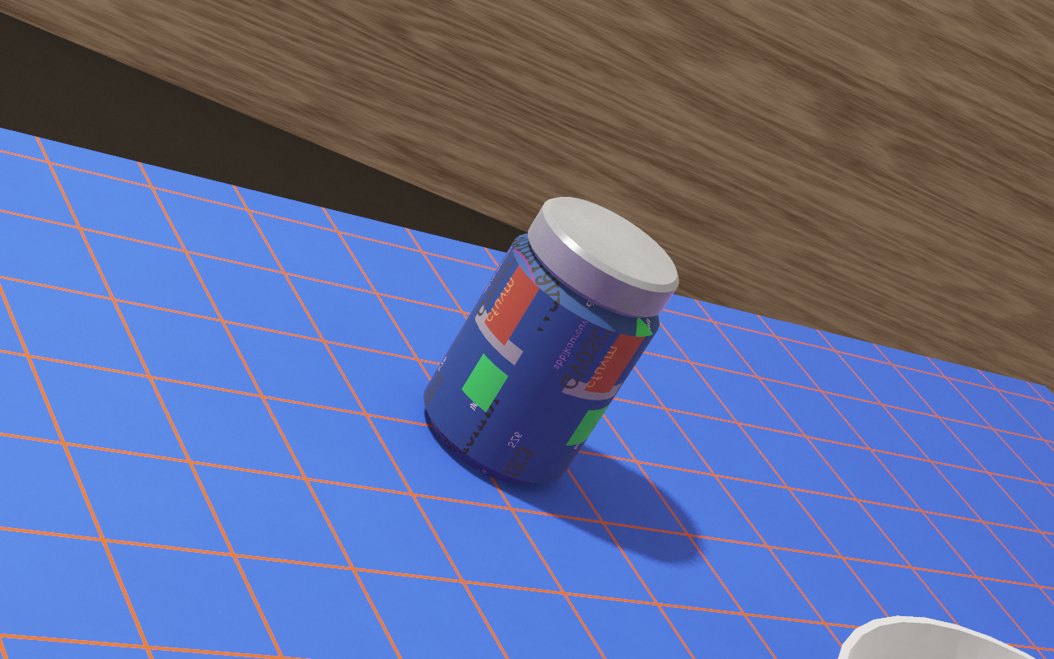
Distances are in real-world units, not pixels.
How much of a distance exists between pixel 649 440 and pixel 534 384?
0.430ft

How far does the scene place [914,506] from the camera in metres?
0.923

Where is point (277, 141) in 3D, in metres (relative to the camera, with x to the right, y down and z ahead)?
(-0.417, -0.314, 3.367)

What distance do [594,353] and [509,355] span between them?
0.101 feet

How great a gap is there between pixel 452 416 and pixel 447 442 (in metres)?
0.012

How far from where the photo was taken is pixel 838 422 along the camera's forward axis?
0.961 m

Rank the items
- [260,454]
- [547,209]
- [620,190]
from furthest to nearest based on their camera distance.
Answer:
[620,190] → [547,209] → [260,454]

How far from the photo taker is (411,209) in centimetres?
341.8

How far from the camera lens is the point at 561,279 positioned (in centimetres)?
70.6

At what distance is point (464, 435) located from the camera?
2.398ft

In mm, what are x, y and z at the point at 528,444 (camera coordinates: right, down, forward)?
(0, 41, 728)

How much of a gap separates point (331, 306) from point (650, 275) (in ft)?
0.465

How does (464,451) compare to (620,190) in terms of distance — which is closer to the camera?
(464,451)

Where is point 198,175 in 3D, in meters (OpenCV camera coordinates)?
(-0.506, -0.238, 3.103)

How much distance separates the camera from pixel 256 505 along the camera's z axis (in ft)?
2.117

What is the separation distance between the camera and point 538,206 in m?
3.578

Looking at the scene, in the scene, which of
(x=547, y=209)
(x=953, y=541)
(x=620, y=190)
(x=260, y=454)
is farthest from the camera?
(x=620, y=190)

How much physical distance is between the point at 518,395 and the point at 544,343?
0.023 meters

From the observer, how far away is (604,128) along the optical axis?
3.520 m

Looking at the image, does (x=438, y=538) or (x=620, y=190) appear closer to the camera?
(x=438, y=538)

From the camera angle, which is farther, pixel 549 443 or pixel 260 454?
pixel 549 443

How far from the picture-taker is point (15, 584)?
55.2cm

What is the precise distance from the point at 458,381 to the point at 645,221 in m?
2.916
